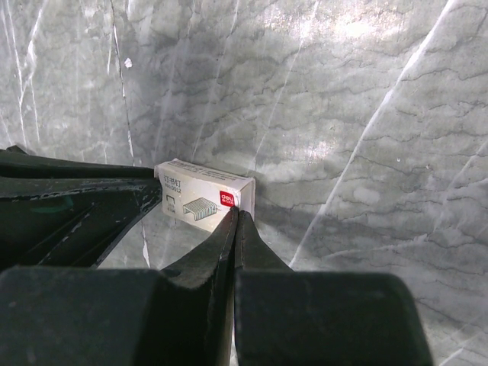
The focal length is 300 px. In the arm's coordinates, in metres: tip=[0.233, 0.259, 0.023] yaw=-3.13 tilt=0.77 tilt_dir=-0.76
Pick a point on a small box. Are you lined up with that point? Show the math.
Small box: at (199, 194)
Where the gripper would land, going straight down: (252, 209)
Gap right in the image ~ -0.022 m
Gap up in the image ~ 0.009 m
Image right, in the arm's axes = (cos(yaw), sin(yaw)) = (cos(-3.13), sin(-3.13)) = (-1.000, -0.012)
Image up, in the arm's axes = (-sin(yaw), cos(yaw)) = (0.012, -1.000)
Move = gap right * image right + gap up * image up = -0.022 * (-1.000, -0.012) + 0.009 * (0.012, -1.000) = (0.022, -0.009) m
Target = tip + move = (0.233, 0.259) + (0.022, -0.009) = (0.255, 0.250) m
Length of the move = sqrt(0.022**2 + (-0.009)**2) = 0.024 m
Lined up (within 0.02 m)? 0.024 >= 0.02, so no
